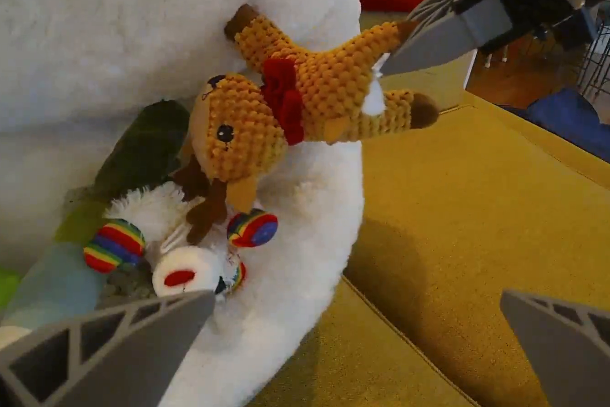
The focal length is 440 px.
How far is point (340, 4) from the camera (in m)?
0.358
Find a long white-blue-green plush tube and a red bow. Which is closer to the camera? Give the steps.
Long white-blue-green plush tube: at (52, 283), depth ≈ 23.2 cm
Red bow: at (279, 109), depth ≈ 26.0 cm
Comparison: 23.2 < 26.0
Answer: long white-blue-green plush tube
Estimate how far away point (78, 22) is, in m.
0.218
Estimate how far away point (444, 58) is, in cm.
25.6
